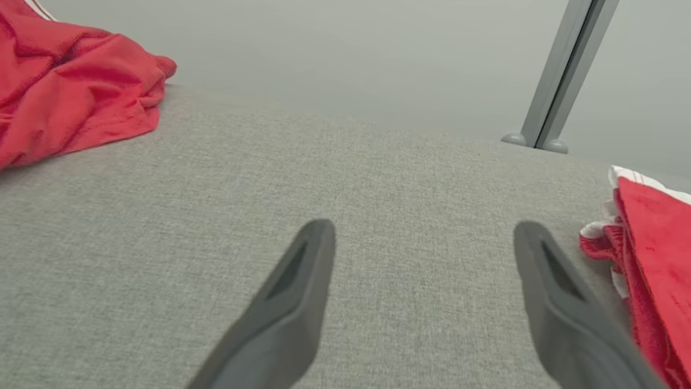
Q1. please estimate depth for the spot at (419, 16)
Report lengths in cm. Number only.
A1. 62.3

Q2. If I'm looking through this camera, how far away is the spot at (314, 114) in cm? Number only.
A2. 42.7

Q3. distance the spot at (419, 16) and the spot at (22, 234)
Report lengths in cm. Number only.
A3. 51.0

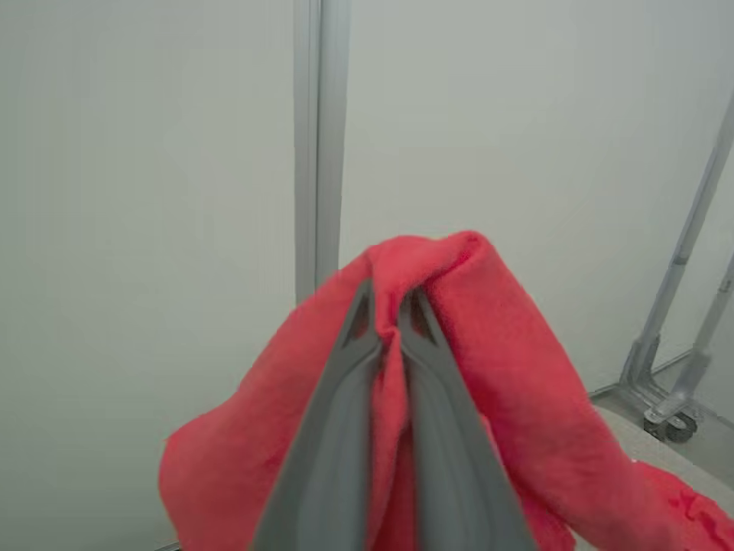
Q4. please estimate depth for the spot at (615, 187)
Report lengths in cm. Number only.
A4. 74.7

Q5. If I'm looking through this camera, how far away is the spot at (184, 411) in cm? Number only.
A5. 57.7

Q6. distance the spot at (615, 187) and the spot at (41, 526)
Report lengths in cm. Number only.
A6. 116.9

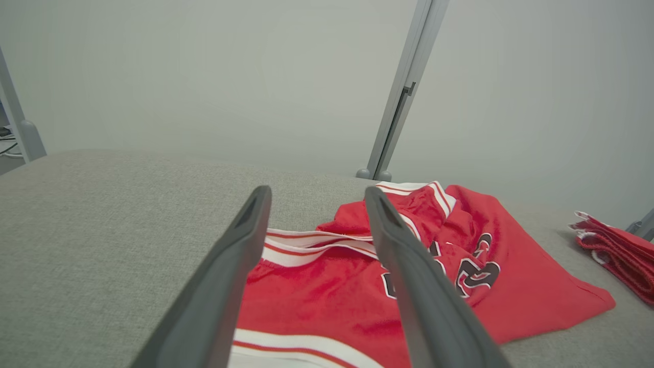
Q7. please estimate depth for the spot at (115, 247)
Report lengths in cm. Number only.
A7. 23.0

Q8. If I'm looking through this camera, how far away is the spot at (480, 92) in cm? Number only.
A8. 63.4

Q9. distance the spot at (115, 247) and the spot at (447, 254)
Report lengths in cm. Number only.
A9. 32.1

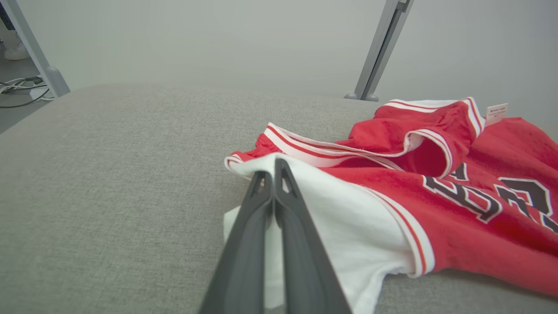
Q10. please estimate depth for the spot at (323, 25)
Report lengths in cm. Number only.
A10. 53.3

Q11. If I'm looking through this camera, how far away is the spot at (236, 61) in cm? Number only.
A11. 61.0

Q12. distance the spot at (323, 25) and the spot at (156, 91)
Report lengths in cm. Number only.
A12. 42.8

